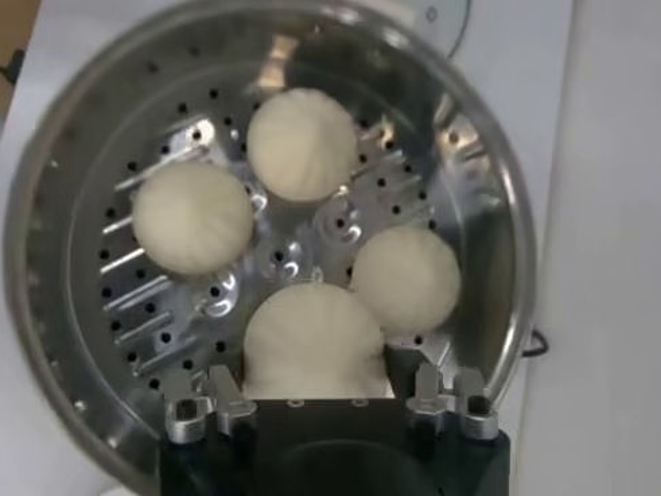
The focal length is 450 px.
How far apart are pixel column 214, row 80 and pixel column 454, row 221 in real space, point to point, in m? 0.198 m
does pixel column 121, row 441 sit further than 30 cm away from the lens No.
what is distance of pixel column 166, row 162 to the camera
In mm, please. Close to 303 mm.
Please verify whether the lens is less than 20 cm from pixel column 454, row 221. No.
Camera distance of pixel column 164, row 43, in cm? Somewhere near 25.7 cm.
